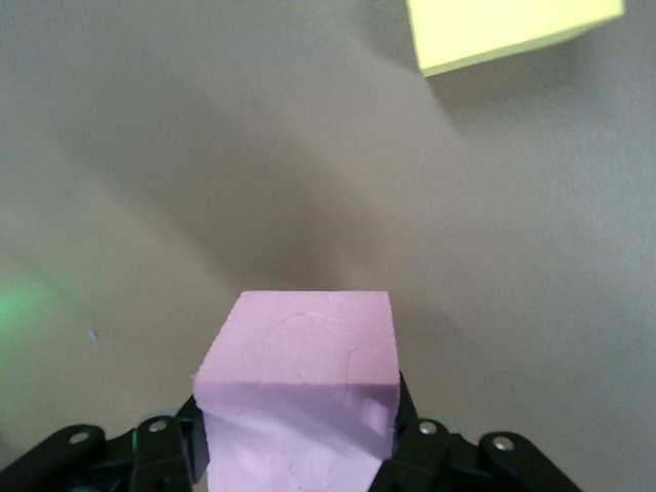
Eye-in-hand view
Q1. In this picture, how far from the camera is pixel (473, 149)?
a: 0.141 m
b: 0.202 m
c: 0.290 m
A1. b: 0.202 m

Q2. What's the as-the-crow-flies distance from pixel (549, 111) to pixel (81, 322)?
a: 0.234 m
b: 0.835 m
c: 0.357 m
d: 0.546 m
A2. c: 0.357 m

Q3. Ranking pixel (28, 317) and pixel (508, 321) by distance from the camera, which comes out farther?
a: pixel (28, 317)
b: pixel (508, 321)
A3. a: pixel (28, 317)

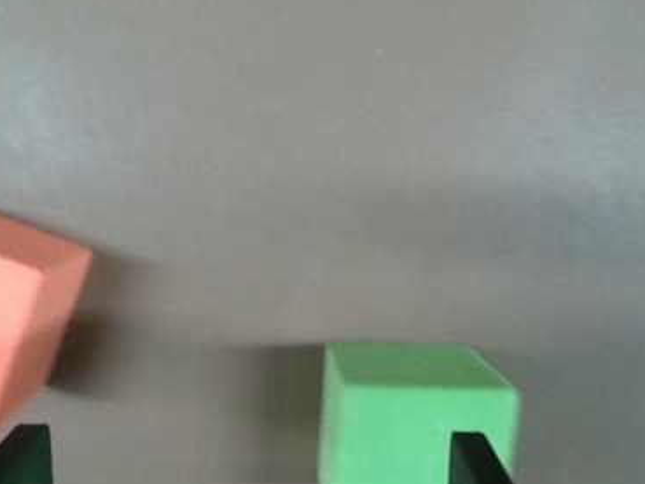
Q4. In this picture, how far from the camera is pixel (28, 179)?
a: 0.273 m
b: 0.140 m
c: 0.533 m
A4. a: 0.273 m

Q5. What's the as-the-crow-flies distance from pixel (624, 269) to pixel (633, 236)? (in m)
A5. 0.015 m

